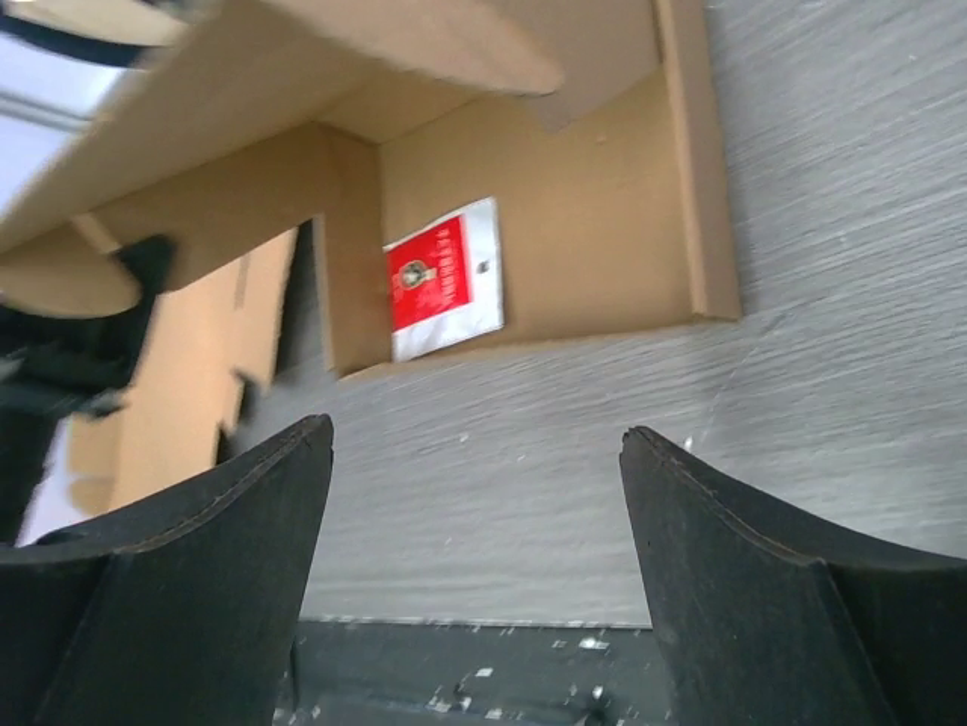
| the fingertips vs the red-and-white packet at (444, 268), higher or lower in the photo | lower |
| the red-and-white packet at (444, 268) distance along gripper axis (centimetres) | 23.6 |
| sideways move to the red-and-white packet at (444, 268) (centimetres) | left by 2.7 |
